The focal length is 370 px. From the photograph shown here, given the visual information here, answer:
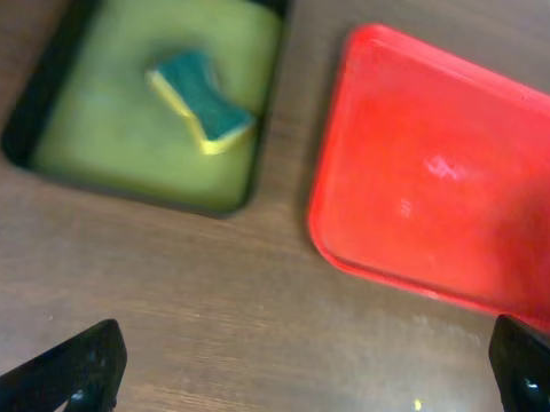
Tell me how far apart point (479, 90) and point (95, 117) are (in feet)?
1.429

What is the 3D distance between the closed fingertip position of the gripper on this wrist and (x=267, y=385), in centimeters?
23.1

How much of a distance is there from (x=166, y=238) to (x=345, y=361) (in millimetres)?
184

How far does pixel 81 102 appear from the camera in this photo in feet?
1.111

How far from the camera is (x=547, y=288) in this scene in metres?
0.377

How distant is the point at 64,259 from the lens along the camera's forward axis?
0.301 m

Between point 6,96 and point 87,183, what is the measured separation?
10.5 centimetres

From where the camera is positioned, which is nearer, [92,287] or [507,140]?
[92,287]

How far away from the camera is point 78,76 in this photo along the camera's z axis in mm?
346

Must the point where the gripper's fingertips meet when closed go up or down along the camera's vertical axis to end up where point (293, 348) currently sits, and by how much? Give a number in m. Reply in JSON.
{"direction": "down", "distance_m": 0.086}

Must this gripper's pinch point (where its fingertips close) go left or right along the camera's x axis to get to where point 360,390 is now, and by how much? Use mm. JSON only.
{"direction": "right", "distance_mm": 64}

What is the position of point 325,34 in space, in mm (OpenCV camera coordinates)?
(60, -200, 430)

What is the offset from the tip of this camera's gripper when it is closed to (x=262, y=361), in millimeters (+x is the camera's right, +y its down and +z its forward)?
(-18, 92, 208)

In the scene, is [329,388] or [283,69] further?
[283,69]

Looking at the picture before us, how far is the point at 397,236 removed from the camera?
0.361 meters

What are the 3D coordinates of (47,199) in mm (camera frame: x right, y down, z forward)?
(-179, -5, 312)

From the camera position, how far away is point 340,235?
1.147ft

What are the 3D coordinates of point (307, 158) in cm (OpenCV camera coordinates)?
(3.3, -4.7, 37.1)

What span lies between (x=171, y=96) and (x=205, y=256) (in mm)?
147

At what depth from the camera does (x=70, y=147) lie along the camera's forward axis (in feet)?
1.063

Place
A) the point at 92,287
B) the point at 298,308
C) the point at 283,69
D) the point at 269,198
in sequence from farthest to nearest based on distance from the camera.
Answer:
the point at 283,69
the point at 269,198
the point at 298,308
the point at 92,287

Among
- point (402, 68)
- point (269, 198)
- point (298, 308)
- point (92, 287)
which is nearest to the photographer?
point (92, 287)

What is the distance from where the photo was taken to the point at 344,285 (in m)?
0.336

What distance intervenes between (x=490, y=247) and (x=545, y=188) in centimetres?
12.7

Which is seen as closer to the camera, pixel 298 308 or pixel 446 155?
pixel 298 308

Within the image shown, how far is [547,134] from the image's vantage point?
452 millimetres

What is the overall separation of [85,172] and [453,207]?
355mm
